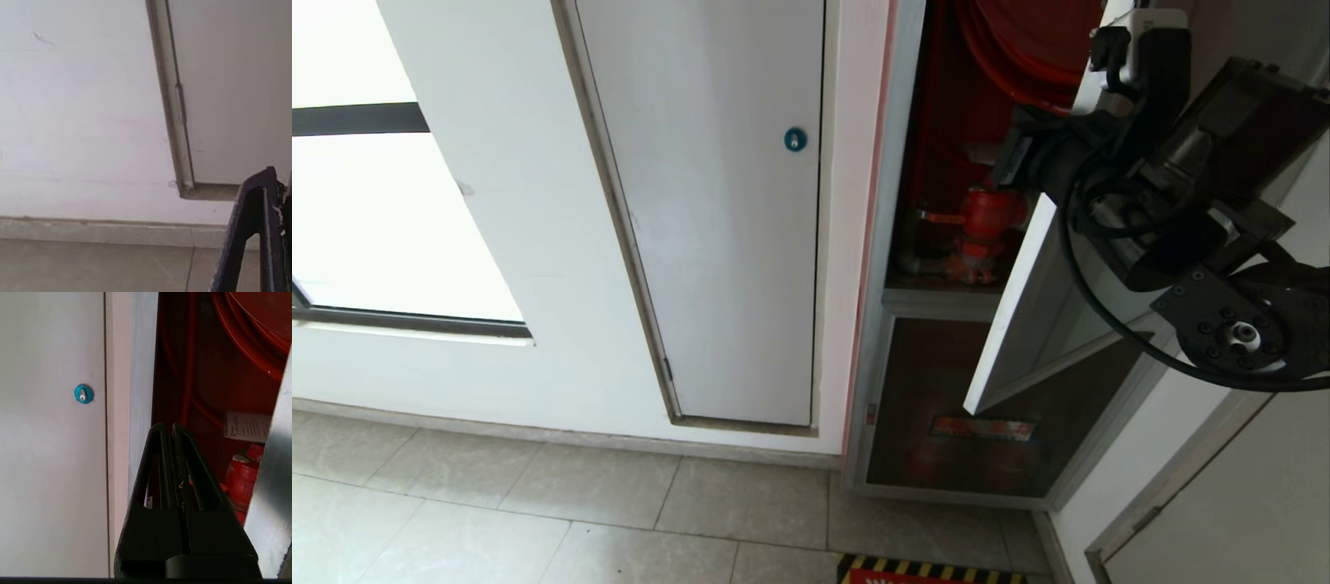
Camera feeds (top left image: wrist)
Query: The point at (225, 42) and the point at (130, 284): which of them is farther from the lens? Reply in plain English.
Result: Of the point at (225, 42) and the point at (130, 284), the more distant from the viewpoint is the point at (130, 284).
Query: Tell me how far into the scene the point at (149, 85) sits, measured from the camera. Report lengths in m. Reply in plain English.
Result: Measured from the camera, the point at (149, 85) is 1.21 m away.
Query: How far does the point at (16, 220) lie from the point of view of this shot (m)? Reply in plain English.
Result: The distance from the camera to the point at (16, 220) is 1.59 m.
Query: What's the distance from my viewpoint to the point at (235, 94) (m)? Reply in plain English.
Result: From the viewpoint of this photo, the point at (235, 94) is 1.21 m away.
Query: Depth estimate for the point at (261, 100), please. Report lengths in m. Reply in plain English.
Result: The estimated depth of the point at (261, 100) from the camera is 1.21 m.
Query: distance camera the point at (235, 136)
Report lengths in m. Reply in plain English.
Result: Relative to the camera, the point at (235, 136) sits at a depth of 1.29 m.
